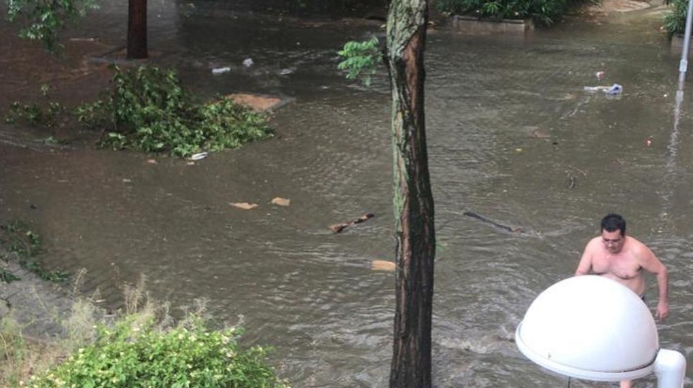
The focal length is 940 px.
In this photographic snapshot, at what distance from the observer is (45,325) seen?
6.96 meters

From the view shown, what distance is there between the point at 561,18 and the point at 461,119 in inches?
291

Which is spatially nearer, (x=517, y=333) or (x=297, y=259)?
(x=517, y=333)

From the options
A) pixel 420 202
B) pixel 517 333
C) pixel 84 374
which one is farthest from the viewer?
pixel 420 202

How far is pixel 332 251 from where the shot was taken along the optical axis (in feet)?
27.4

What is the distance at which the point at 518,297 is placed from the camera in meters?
7.50

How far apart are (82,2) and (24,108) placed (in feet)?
6.78

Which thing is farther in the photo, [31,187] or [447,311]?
[31,187]

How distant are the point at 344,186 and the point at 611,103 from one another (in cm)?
481

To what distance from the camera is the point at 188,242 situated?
27.8 ft

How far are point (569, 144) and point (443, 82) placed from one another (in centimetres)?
311

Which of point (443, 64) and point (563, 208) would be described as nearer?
point (563, 208)

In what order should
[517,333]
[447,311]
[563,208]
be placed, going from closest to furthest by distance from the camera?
1. [517,333]
2. [447,311]
3. [563,208]

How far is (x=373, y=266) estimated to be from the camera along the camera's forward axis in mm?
8068

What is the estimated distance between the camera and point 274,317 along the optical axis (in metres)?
7.21

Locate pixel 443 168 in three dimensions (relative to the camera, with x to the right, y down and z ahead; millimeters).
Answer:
(1066, -284, 10308)

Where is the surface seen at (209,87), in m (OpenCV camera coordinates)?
(-1.94, -1.50, 13.39)

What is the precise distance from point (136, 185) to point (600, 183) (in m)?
4.87

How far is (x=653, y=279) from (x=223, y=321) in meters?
3.62

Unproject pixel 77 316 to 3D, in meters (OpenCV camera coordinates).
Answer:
(-1.86, 0.85, 6.55)

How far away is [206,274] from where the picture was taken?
7882 millimetres

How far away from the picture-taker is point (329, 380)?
21.0 ft

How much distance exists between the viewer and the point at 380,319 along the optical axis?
23.6ft
